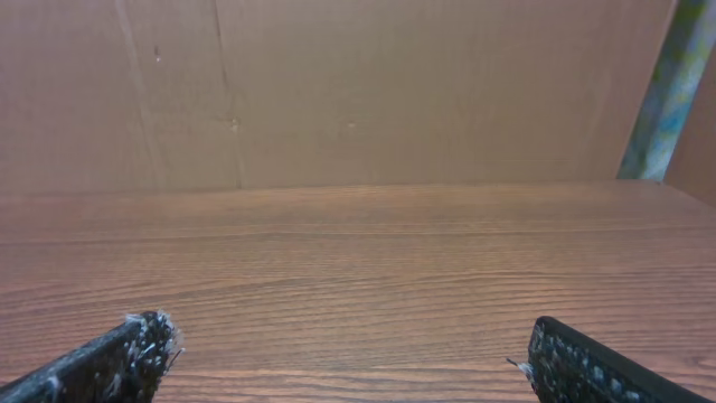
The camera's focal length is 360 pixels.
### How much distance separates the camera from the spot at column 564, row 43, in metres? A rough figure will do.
That's 0.55 metres.

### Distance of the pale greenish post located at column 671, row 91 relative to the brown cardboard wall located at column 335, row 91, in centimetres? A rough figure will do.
About 55 centimetres, straight-line.

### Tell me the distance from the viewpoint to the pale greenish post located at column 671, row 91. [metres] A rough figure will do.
That's 0.59 metres.

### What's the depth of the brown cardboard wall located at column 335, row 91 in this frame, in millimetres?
578 millimetres or so.

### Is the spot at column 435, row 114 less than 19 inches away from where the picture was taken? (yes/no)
no

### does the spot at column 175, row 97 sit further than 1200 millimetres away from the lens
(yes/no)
no

